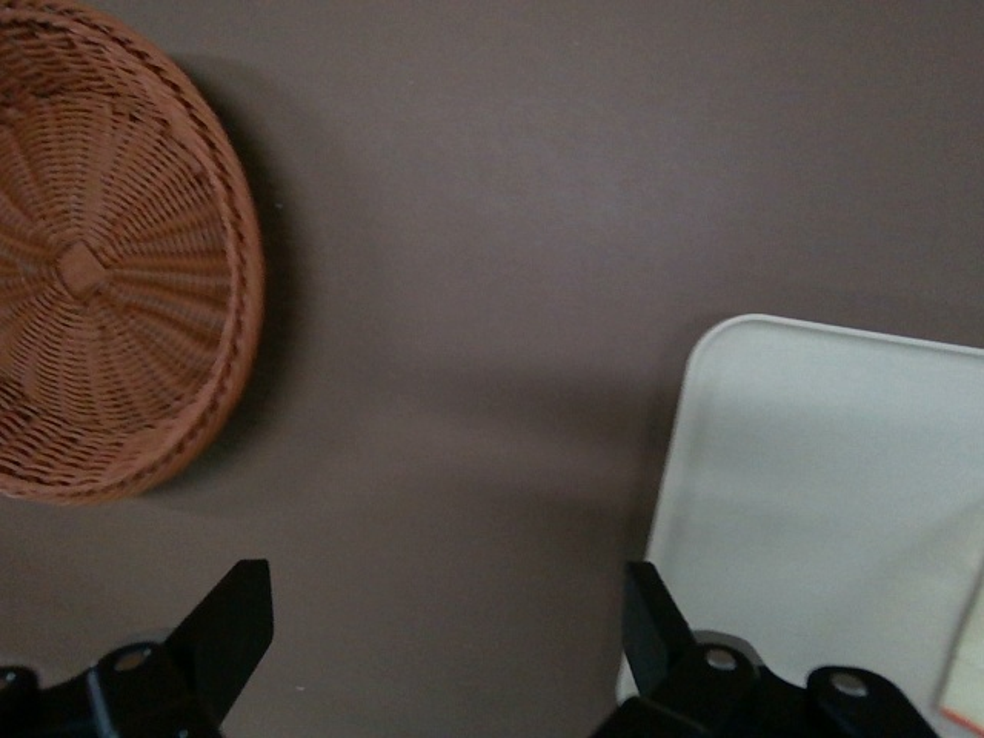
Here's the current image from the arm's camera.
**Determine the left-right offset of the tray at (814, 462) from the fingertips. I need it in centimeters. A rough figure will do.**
Right: 19 cm

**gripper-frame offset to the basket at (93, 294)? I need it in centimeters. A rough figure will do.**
Left: 25 cm, up: 7 cm, forward: 25 cm

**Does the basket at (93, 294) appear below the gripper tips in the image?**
No

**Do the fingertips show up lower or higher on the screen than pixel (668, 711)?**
Higher

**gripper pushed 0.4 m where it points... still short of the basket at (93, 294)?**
No

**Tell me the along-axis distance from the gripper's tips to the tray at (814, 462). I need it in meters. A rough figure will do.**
0.17 m

